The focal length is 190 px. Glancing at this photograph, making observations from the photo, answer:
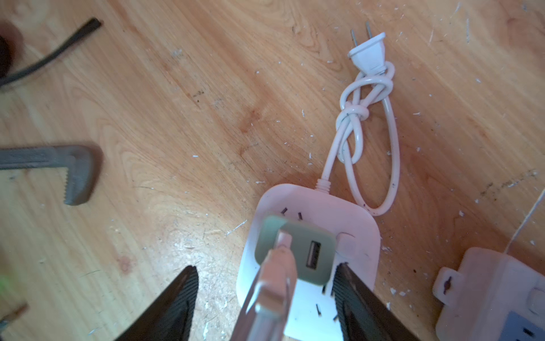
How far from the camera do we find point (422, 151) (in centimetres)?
18.1

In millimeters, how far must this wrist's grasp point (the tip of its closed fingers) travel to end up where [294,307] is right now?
66

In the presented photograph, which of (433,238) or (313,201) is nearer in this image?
(313,201)

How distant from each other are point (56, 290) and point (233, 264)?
161 mm

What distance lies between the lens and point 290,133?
7.32 inches

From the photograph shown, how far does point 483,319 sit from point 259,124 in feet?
0.717

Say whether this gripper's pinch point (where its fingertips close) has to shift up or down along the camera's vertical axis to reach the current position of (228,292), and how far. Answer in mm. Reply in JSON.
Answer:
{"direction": "down", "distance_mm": 55}

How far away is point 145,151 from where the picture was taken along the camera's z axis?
0.612ft

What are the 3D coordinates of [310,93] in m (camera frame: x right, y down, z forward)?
(0.045, -0.066, 0.191)

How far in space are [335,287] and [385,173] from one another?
0.124 metres

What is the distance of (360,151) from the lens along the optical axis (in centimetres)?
17.0

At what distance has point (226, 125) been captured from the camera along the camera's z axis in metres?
0.188

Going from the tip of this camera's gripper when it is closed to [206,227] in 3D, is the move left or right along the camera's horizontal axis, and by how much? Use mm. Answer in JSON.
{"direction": "left", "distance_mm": 54}

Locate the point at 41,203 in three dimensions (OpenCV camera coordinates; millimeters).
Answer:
(-214, 35, 182)

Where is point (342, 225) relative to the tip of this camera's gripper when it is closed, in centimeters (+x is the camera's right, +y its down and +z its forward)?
(5.8, -0.7, 4.9)

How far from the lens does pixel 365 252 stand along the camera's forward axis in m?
0.140

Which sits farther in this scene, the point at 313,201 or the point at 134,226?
the point at 134,226

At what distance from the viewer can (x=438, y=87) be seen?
0.621 ft

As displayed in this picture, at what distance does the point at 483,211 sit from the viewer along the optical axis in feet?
0.567

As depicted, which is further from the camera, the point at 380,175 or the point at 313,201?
the point at 380,175

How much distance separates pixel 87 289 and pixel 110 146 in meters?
0.123

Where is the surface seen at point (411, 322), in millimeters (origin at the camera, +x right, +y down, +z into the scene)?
(123, 125, 161)

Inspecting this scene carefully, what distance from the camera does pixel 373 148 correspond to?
18.2 centimetres

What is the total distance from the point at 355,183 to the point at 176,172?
16.6cm

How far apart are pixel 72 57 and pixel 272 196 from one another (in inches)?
9.91
